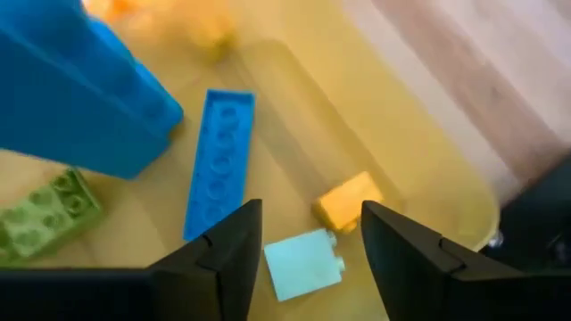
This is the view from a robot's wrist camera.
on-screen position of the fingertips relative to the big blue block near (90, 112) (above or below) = below
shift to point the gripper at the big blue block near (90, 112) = left: 9.3 cm, up: 3.2 cm
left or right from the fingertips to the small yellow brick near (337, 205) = right
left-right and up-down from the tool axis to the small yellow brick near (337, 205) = right: 1.8 cm, down: 2.4 cm
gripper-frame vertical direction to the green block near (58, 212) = down
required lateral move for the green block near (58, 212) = left
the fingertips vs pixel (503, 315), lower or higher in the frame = higher
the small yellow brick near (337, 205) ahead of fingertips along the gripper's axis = 4.7 cm
